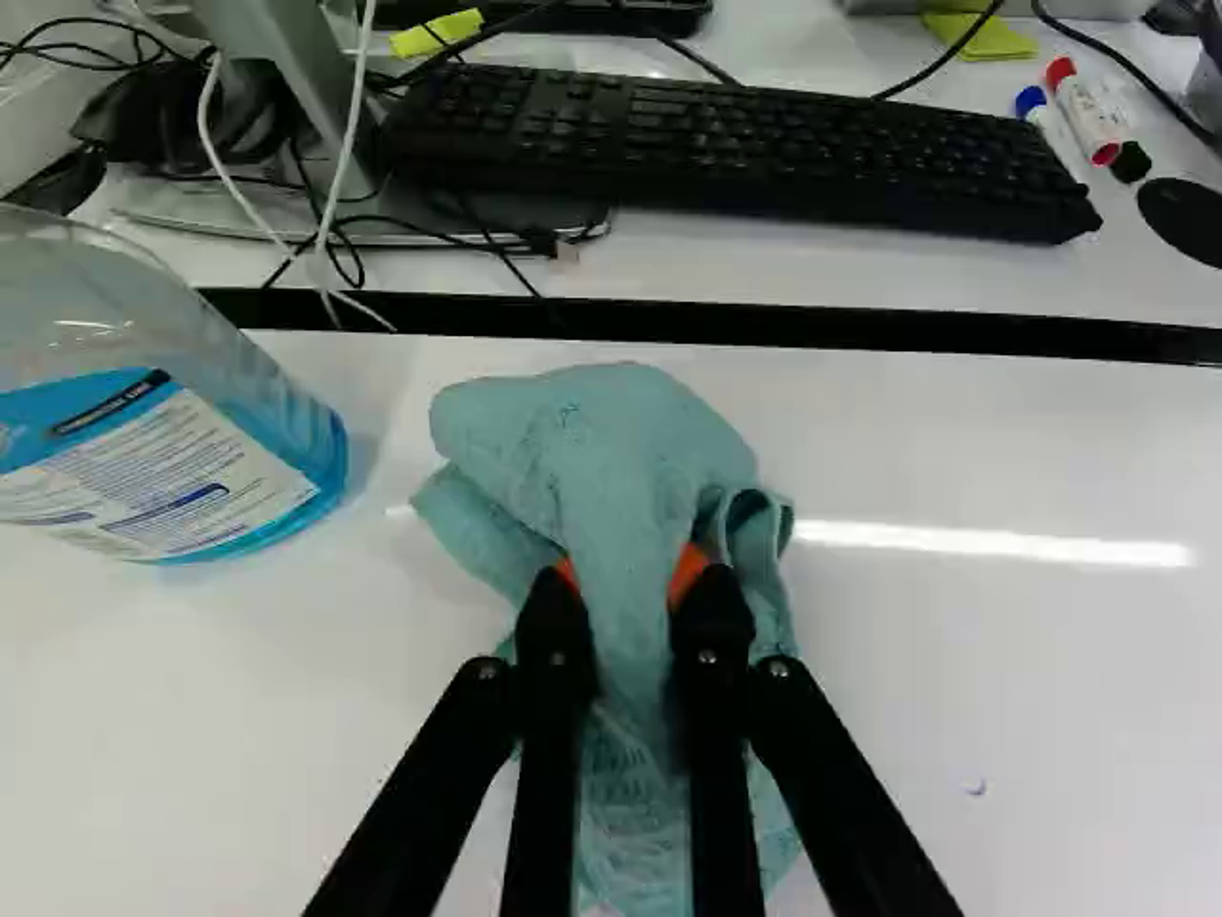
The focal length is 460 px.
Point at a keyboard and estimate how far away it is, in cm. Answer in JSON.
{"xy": [608, 138], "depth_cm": 28.1}
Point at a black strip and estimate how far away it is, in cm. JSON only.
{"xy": [417, 314], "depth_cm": 27.8}
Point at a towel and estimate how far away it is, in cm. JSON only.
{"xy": [604, 467], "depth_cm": 12.5}
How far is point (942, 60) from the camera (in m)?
0.315
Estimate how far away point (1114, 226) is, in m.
0.296
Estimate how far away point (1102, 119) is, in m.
0.315
